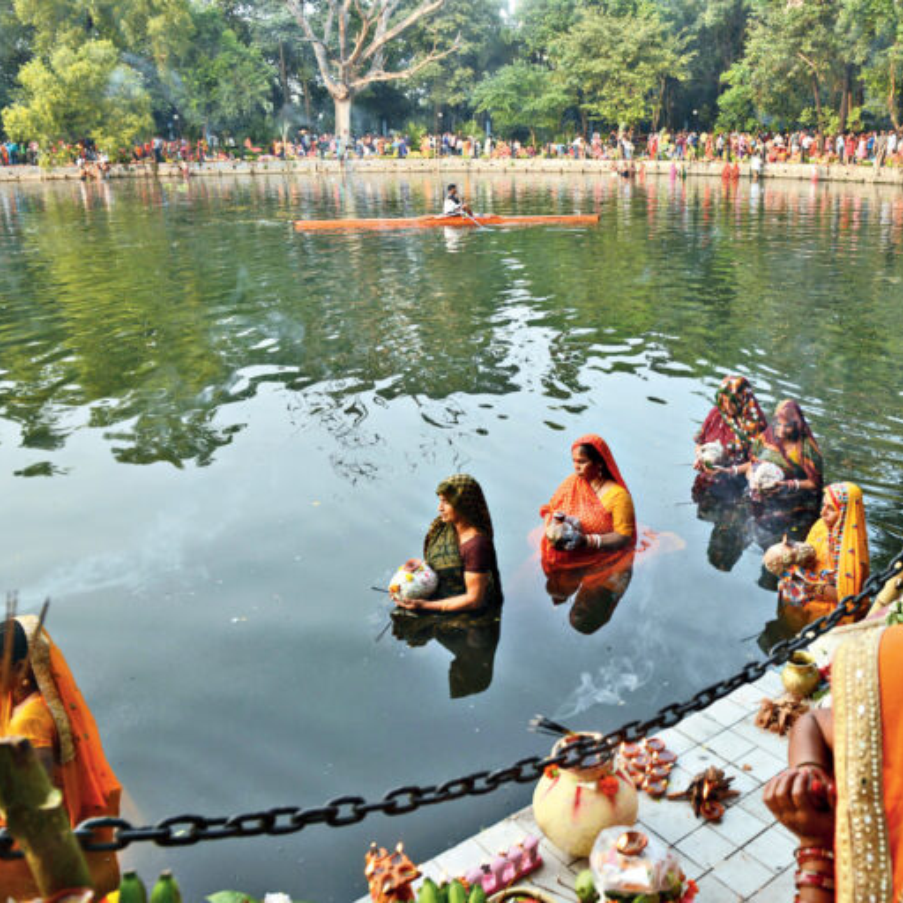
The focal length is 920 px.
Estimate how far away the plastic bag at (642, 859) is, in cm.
330.3
